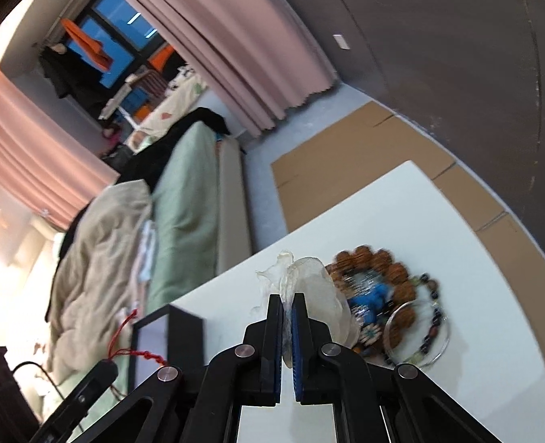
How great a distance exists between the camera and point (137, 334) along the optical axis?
299 millimetres

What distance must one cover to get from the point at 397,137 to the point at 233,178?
0.751 metres

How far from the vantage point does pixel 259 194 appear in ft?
4.138

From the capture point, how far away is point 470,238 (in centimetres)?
15.8

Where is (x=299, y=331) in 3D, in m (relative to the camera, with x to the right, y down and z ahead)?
(0.010, 0.040, 0.084)

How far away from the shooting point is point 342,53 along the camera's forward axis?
3.489ft

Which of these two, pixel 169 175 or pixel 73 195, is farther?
pixel 73 195

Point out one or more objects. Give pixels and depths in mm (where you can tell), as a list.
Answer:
- red bracelet (131, 352)
- box (175, 344): 240 mm
- small white table (461, 244): 161 mm
- clear plastic bag (312, 278)

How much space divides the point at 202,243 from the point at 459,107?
2.674 feet

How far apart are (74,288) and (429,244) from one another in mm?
1005

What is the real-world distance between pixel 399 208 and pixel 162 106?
1.723m

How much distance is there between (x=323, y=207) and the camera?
938 mm

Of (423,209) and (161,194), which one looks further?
(161,194)

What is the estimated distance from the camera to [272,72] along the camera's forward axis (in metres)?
1.328

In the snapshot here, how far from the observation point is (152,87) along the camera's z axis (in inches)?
75.65

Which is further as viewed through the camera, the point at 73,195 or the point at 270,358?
the point at 73,195

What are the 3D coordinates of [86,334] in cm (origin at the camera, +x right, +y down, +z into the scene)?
(-42.1, 24.0, 39.4)

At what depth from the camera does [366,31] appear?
0.680 m
